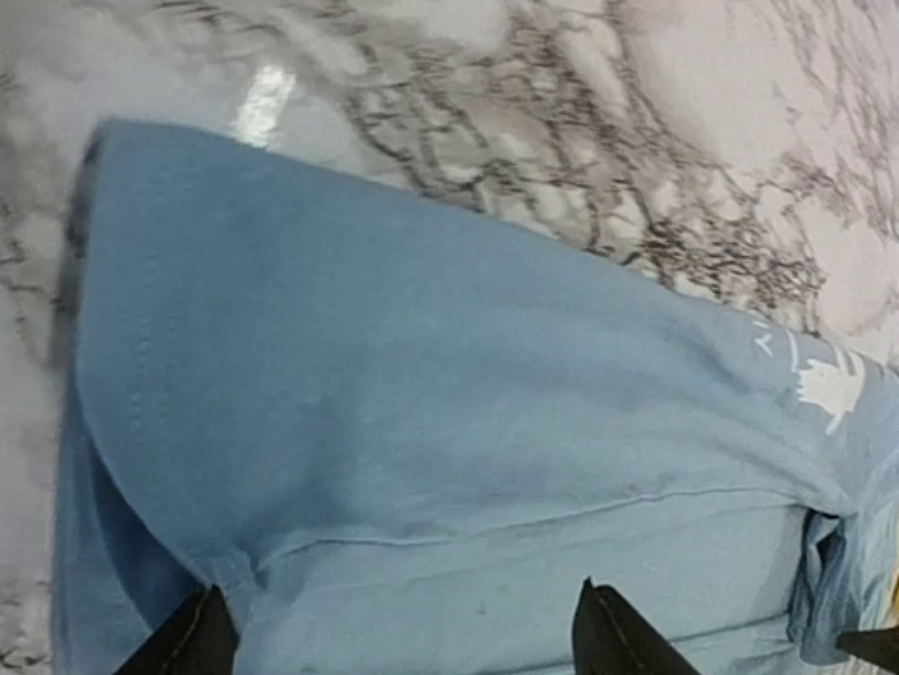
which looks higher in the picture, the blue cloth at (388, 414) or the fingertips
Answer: The blue cloth at (388, 414).
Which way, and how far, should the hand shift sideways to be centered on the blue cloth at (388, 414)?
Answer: 0.4 centimeters to the left.
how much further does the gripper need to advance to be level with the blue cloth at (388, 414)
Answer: Approx. 6.7 centimeters.
